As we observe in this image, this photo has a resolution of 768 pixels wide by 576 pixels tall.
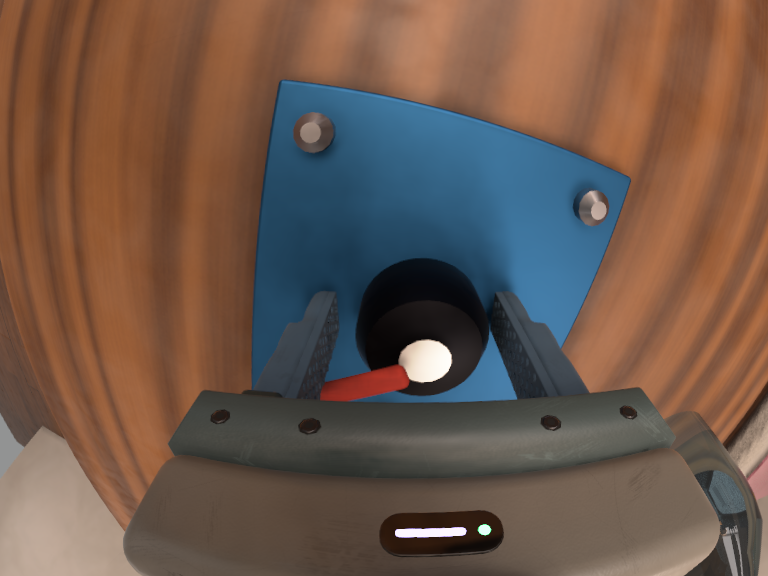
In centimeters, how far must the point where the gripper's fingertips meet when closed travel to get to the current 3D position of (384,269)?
2.5

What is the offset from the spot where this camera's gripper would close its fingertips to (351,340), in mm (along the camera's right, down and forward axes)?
(-30, 15, 9)

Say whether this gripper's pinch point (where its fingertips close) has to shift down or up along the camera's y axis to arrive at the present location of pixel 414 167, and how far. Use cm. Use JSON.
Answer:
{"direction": "up", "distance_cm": 5.8}

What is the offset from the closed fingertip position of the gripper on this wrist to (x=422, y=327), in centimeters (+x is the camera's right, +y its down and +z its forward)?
(-0.1, 0.4, -3.4)

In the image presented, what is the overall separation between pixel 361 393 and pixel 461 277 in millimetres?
62

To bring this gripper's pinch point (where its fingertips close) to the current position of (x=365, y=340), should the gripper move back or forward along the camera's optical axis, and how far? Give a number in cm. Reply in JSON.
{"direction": "back", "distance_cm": 2.6}

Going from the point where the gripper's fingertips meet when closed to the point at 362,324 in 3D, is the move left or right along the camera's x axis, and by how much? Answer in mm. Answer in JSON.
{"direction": "left", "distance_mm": 23}

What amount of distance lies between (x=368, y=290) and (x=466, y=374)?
0.177 feet

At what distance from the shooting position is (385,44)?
0.399ft

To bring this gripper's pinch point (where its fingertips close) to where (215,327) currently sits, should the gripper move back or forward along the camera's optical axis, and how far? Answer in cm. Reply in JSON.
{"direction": "forward", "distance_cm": 1.9}

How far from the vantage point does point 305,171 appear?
138 millimetres

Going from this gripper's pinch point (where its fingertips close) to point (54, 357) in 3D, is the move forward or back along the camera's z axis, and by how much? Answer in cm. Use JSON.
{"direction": "forward", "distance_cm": 4.5}

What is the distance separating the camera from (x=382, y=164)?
0.136 m

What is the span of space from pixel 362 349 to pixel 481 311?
50 millimetres

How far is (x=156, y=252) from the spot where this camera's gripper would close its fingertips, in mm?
139

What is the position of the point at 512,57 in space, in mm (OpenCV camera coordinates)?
(53, -96, 121)

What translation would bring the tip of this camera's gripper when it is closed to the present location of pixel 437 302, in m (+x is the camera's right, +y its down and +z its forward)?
(0.005, -0.005, -0.035)

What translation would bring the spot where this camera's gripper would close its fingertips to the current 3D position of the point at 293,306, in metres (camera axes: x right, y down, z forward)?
(-0.057, -0.002, 0.002)

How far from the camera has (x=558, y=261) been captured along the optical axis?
0.150 meters

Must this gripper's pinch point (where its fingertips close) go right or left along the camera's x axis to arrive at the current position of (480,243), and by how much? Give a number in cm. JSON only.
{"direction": "right", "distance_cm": 2.7}
